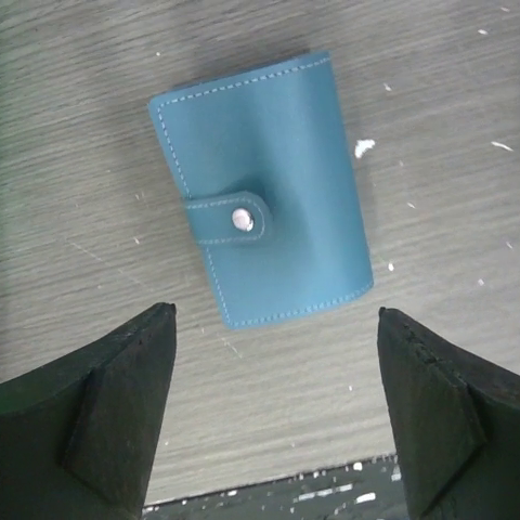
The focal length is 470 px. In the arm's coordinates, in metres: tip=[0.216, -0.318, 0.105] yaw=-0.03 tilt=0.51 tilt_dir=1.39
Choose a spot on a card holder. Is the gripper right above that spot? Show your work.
Card holder: pixel (249, 127)
Where the gripper would land: (266, 263)
Offset right in the picture ≈ -0.006 m
Offset up in the picture ≈ 0.055 m
Picture right, in the arm's axes = (cos(yaw), sin(yaw)) = (cos(-0.03), sin(-0.03)) = (1.000, -0.030)
Picture up, in the arm's axes = (-sin(yaw), cos(yaw)) = (0.030, 1.000)
Move = offset right × picture right + offset up × picture up = -0.006 × (1.000, -0.030) + 0.055 × (0.030, 1.000) = (-0.004, 0.055) m
Target = tip + move = (0.216, -0.318) + (-0.004, 0.055) = (0.212, -0.263) m
Distance to move = √((-0.004)² + 0.055²) = 0.055 m
Lined up (within 0.02 m)? 0.055 ≥ 0.02, so no
